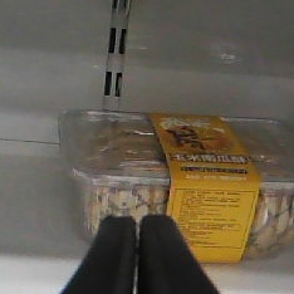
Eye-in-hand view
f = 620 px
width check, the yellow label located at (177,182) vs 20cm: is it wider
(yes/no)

No.

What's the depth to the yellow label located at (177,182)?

That's 19.8in.

